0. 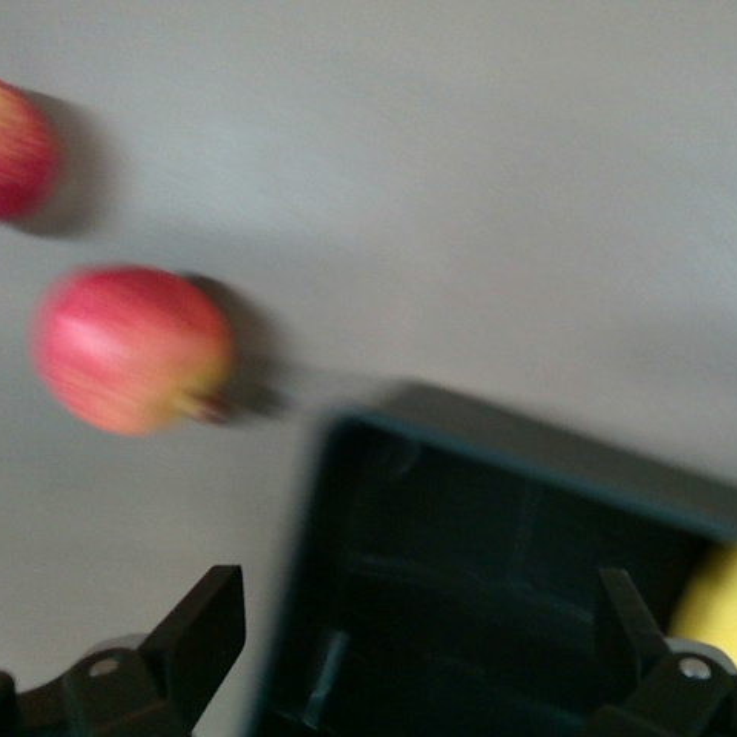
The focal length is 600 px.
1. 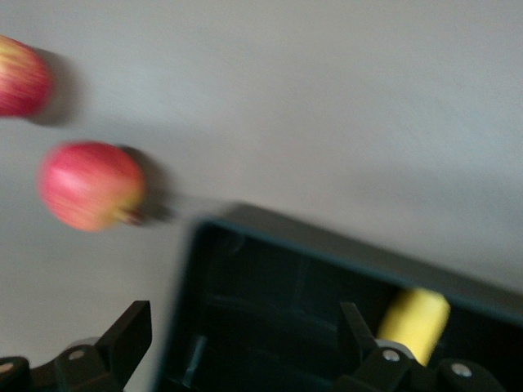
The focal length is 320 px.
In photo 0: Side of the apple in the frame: left.
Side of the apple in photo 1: left.
